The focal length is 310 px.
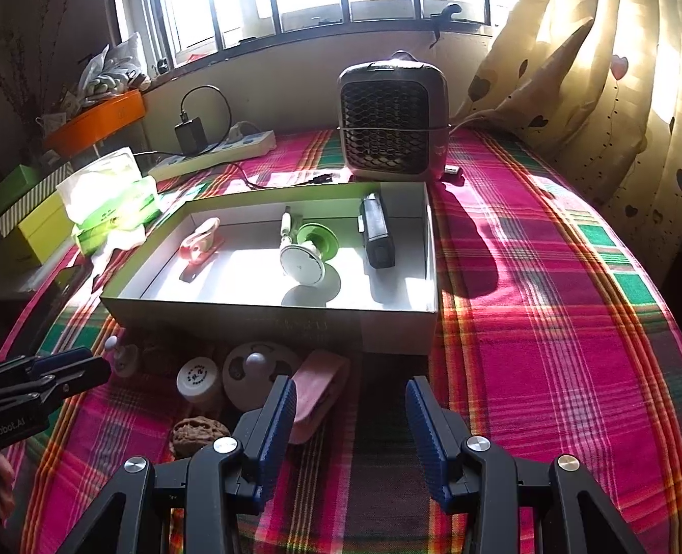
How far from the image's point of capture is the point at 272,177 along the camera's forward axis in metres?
0.395

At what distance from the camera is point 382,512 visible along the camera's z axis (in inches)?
4.21

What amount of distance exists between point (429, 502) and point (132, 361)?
201 mm

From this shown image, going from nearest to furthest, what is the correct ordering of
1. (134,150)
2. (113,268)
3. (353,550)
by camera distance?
(353,550) < (113,268) < (134,150)

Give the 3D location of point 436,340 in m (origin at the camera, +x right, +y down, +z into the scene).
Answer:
(0.056, 0.036, 0.174)

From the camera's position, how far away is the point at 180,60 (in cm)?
59.8

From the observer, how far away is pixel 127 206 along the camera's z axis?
13.67 inches

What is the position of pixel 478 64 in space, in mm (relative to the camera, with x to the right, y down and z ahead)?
(264, -428, 473)

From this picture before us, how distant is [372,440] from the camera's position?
13.5 cm

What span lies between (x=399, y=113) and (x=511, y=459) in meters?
0.298

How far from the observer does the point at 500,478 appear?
0.056 metres

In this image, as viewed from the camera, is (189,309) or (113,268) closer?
(189,309)

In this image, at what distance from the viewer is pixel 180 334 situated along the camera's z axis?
0.196 meters

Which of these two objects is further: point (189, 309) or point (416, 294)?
point (416, 294)

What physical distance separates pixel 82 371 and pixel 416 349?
20.5 centimetres

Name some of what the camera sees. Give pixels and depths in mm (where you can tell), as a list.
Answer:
- round disc (259, 371): 148 mm
- black bar (376, 229): 217 mm
- curtain (631, 91)

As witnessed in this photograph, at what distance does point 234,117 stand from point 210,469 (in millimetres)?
726

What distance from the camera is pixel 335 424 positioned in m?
0.144
